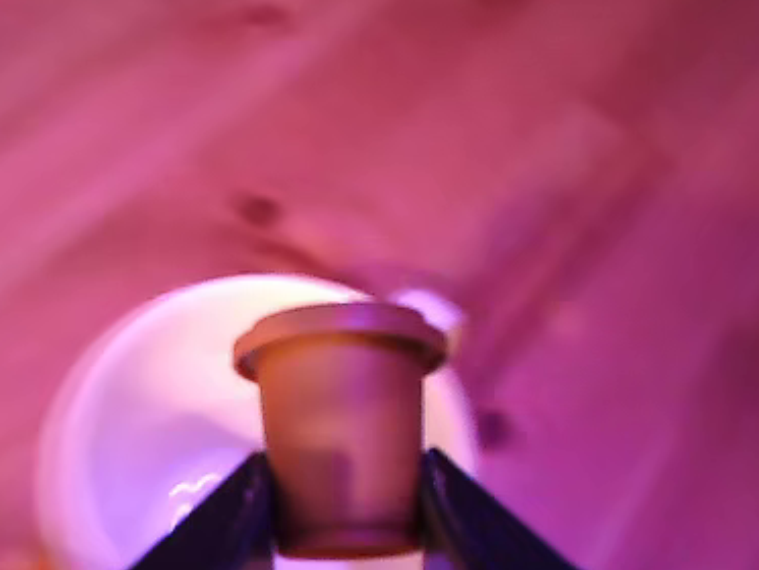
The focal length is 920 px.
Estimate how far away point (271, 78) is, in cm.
36.1
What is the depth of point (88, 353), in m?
0.28
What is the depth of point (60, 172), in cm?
32.1
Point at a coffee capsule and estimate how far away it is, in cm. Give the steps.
Pixel: (342, 422)
Opposite edges: (335, 303), (366, 558)
Size in the image = √((366 - 335)² + (558 - 303)²) = 257 px
Physical size ≈ 3.3 cm
Depth = focal length · physical size / size in the image = 920 · 3.3 / 257 = 11.8 cm
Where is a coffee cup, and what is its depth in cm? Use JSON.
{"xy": [129, 430], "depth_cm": 19.9}
